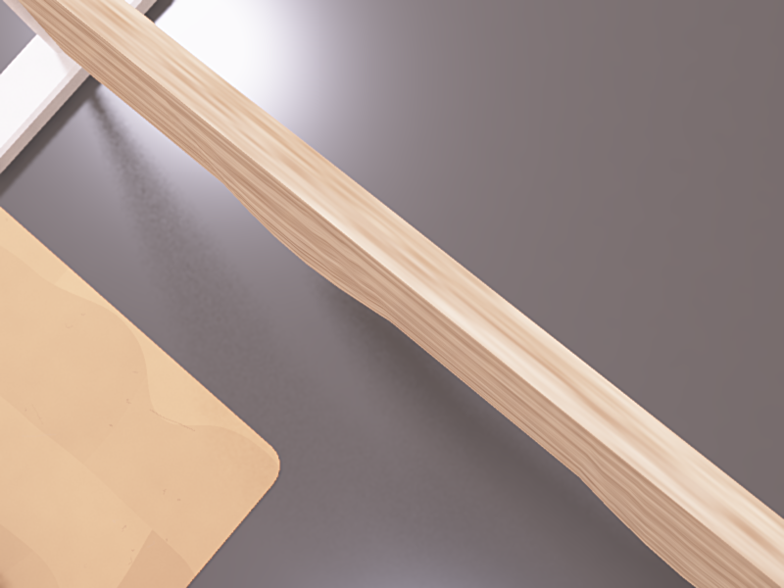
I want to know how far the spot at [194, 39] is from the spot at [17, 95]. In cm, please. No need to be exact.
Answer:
8
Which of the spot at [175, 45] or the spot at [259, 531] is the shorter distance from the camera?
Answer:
spot at [175, 45]
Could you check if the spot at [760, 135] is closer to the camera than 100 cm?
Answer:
yep
